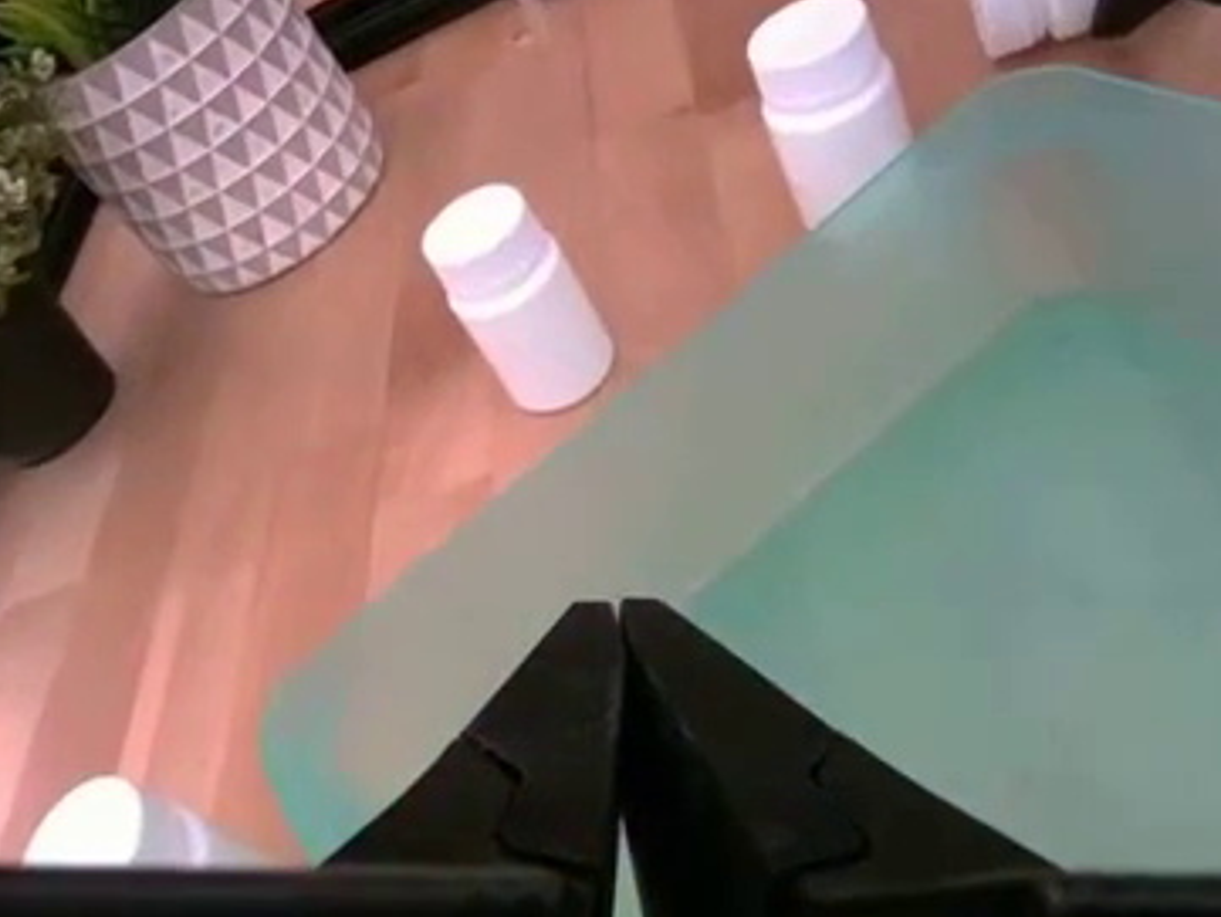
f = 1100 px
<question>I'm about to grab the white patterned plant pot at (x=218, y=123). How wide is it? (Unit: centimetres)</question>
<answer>Probably around 11.7 centimetres.</answer>
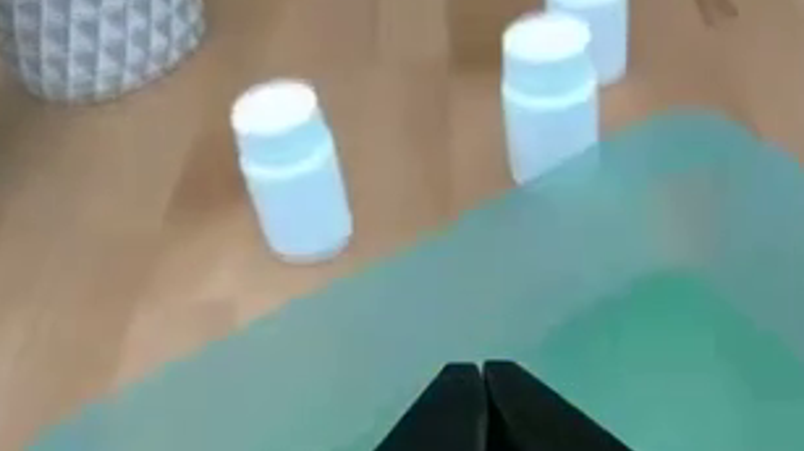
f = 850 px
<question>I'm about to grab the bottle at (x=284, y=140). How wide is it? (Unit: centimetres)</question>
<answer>Probably around 3.7 centimetres.</answer>
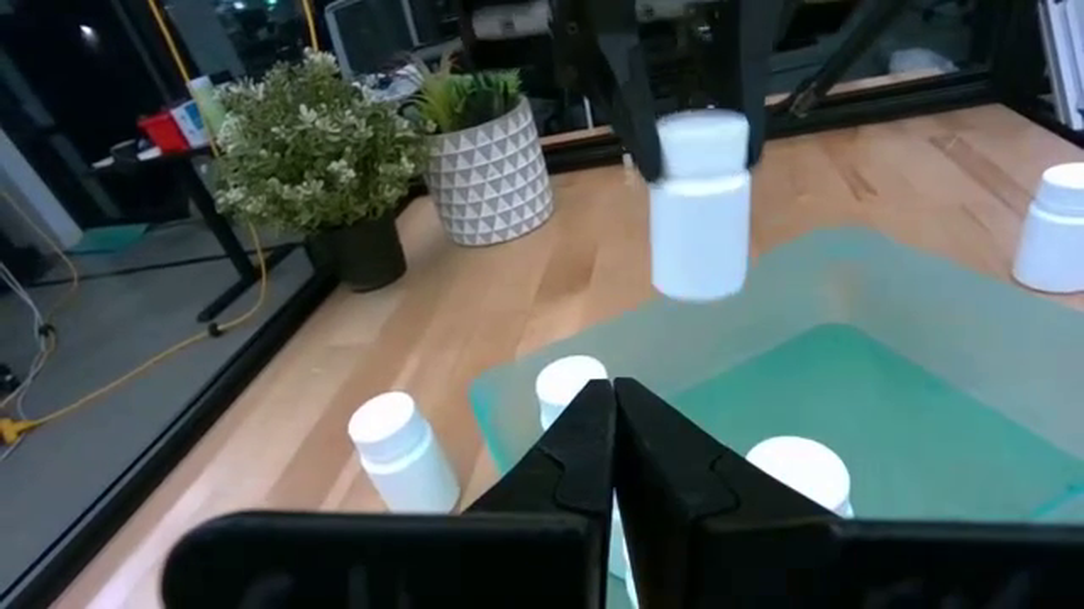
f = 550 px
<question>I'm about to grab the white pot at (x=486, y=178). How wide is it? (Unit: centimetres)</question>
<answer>Probably around 11.9 centimetres.</answer>
